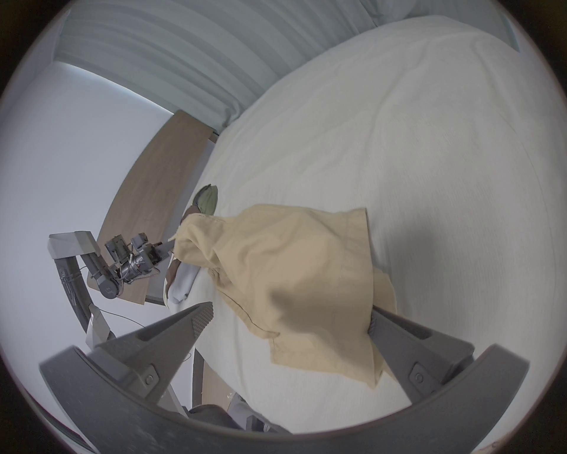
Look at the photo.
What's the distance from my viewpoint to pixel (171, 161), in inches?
Roughly 36.4 in from the viewpoint.
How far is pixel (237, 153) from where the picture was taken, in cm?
It's roughly 60.5 cm from the lens.
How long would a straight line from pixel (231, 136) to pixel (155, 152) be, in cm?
About 59.6 cm.
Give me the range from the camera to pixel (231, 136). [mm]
Maybe 872 mm.
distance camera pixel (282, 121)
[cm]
About 43.1 cm.
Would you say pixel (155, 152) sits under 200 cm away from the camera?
Yes
